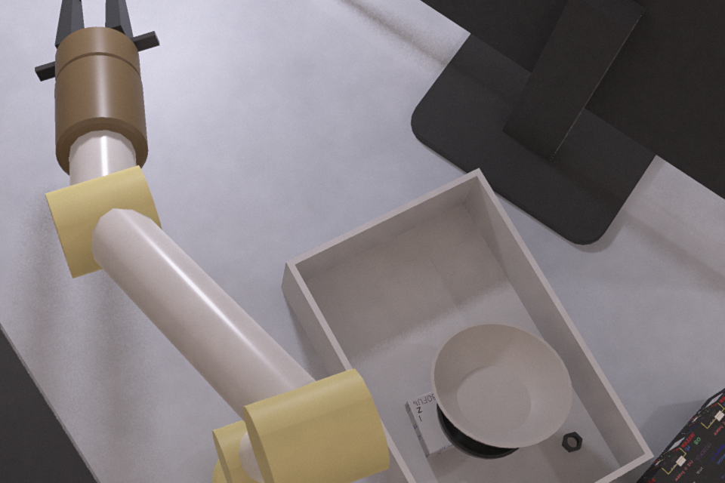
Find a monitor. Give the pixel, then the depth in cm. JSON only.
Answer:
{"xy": [573, 69], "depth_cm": 118.6}

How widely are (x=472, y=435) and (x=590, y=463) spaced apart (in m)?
0.16

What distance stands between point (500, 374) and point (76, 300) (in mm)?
389

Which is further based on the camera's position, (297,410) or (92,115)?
(92,115)

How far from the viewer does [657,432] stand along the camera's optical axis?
4.192ft

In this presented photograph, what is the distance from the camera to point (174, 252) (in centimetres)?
89.8

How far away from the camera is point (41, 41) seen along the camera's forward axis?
1339 mm

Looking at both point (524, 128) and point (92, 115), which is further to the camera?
point (524, 128)

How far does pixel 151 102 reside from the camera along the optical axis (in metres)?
1.33

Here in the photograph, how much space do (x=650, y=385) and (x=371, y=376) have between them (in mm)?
263

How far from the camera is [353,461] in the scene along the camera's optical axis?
773 millimetres

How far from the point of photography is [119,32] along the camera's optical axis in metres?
1.07

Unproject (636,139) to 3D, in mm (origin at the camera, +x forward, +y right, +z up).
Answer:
(1272, 252, 93)

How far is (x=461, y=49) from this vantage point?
1.38 m

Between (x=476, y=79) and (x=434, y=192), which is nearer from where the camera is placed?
(x=434, y=192)

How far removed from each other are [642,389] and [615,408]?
9.1 cm

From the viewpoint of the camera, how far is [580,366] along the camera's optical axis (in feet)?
4.07

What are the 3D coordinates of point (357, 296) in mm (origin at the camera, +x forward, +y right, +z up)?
(1286, -5, -52)

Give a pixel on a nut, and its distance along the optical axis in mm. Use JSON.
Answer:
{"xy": [576, 438], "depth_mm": 1259}
